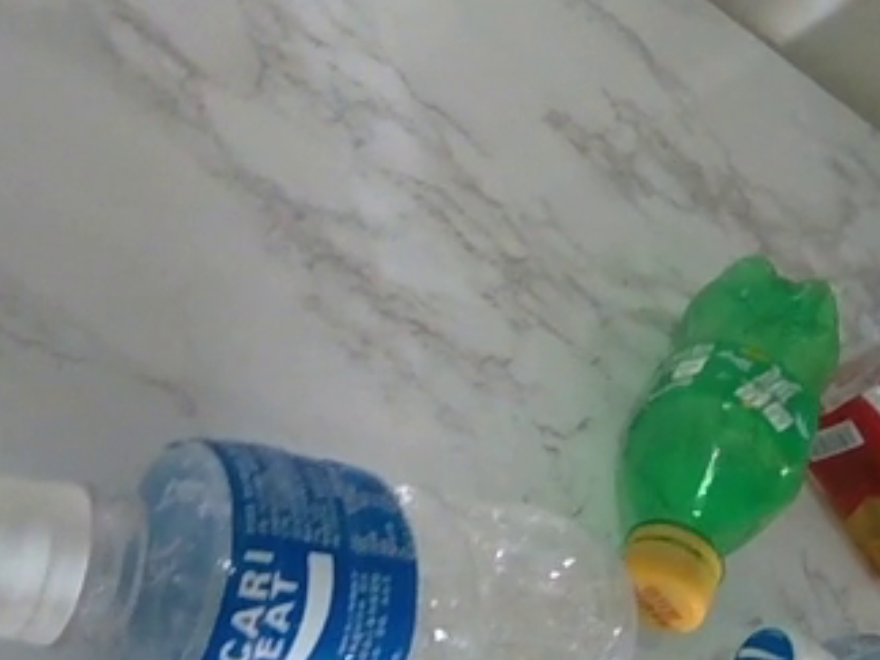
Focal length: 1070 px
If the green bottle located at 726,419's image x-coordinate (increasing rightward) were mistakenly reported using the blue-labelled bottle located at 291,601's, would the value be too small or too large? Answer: too small
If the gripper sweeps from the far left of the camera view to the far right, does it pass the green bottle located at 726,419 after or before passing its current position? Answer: after
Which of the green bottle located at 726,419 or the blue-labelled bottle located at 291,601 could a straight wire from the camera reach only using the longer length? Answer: the green bottle
